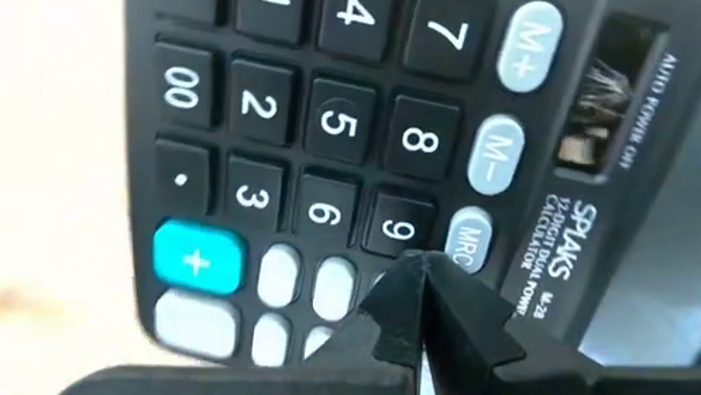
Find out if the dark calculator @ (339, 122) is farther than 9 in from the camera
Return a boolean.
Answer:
false
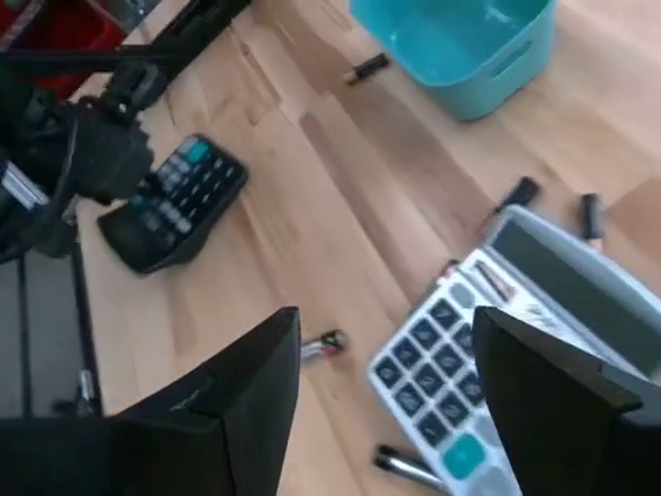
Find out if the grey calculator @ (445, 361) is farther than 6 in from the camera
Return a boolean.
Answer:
true
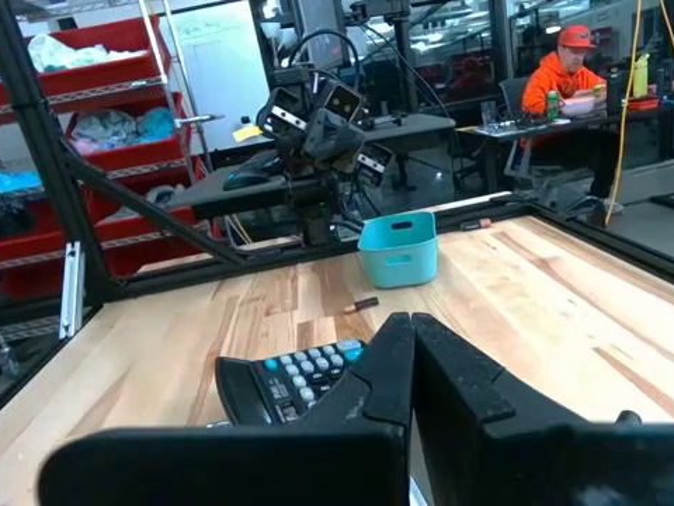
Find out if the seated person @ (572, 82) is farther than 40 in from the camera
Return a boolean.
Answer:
true
